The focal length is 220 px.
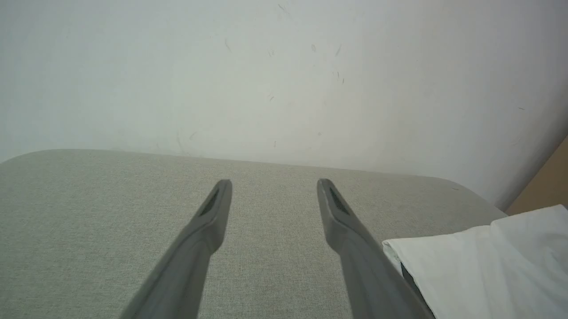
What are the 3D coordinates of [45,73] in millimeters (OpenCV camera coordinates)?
(-551, -185, 477)

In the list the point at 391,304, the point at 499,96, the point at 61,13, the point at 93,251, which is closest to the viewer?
the point at 391,304

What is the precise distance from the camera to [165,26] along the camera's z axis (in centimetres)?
46.7

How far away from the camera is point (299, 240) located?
28.8cm

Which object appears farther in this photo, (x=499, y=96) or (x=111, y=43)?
(x=499, y=96)

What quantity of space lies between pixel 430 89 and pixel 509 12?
0.27 meters

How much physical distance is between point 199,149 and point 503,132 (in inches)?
40.07

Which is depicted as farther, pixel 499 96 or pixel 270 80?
pixel 499 96

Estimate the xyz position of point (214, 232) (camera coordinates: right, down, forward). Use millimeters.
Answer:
(-26, 30, 81)

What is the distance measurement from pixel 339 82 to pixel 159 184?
47.7 centimetres

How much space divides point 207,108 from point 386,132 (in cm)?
52.6

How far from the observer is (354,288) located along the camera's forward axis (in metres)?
0.07

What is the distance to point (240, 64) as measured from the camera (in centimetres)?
52.5

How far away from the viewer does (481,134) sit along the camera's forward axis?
72.5cm

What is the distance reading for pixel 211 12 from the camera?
1.526 feet

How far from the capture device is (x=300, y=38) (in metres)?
0.51

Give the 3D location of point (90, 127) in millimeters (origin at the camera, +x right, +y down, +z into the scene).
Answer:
(-499, -66, 550)

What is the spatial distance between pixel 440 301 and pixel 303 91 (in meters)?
0.49

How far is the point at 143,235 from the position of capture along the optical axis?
10.05 inches

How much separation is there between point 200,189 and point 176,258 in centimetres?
31.2

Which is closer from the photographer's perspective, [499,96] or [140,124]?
[140,124]

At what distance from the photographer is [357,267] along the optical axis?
0.06m

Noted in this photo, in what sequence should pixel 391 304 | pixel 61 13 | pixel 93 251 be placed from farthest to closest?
1. pixel 61 13
2. pixel 93 251
3. pixel 391 304
